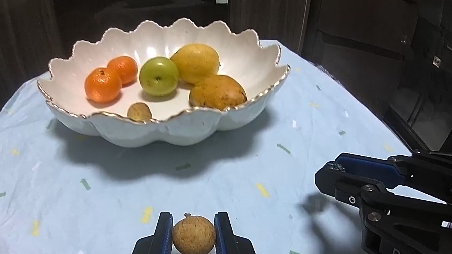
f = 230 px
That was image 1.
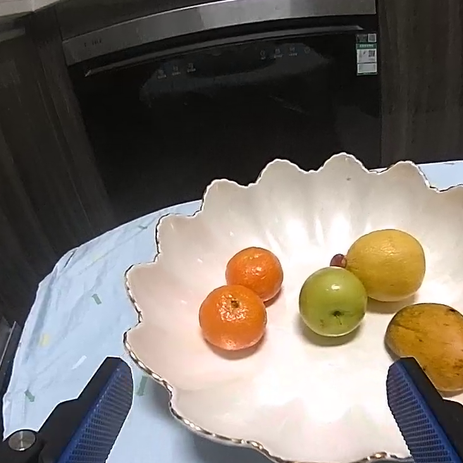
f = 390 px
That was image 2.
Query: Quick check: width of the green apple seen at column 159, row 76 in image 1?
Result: Side to side, the width of the green apple seen at column 159, row 76 in image 1 is about 1.8 inches.
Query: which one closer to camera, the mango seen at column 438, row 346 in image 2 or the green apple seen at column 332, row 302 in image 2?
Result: Checking the mango seen at column 438, row 346 in image 2 against the green apple seen at column 332, row 302 in image 2, the one with less depth is the mango.
